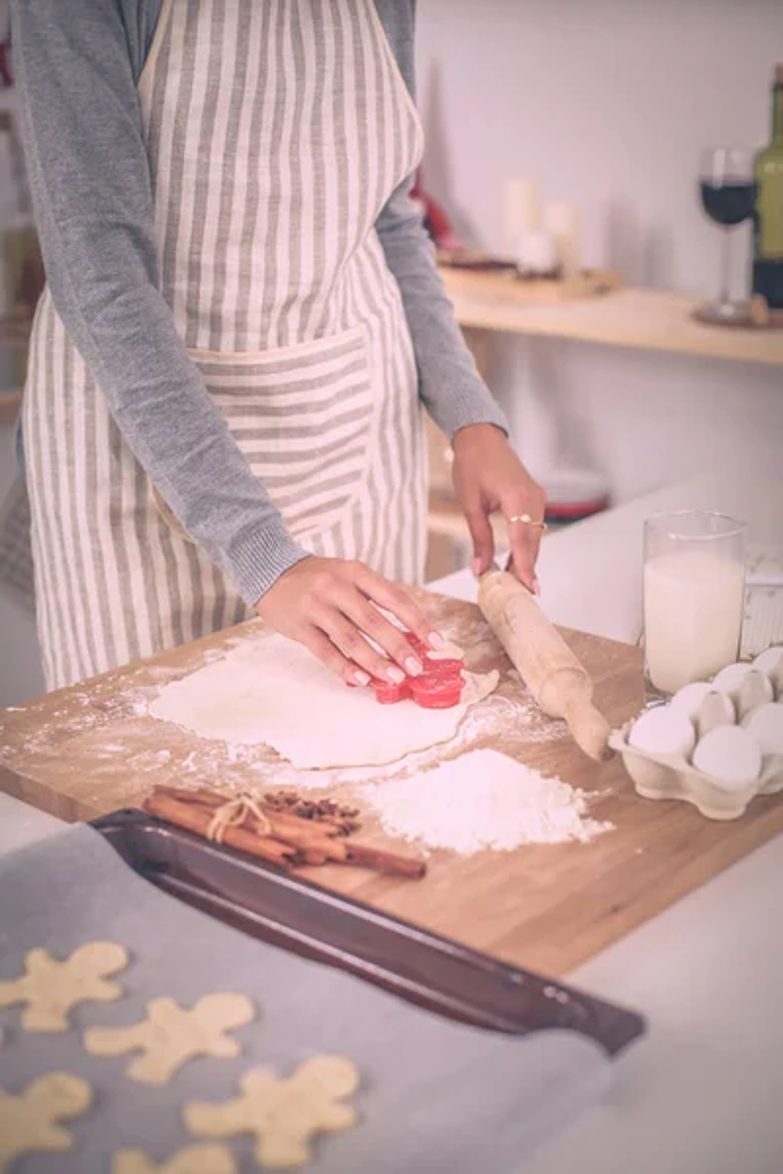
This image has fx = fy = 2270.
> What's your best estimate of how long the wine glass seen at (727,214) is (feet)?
0.6 ft
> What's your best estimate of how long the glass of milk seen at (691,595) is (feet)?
0.4 ft
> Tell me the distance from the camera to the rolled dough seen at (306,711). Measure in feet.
5.5 ft
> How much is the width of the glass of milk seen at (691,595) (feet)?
0.2 ft
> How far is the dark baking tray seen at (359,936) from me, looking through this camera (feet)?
4.4 ft
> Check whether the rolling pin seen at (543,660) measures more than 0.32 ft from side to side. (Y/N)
N
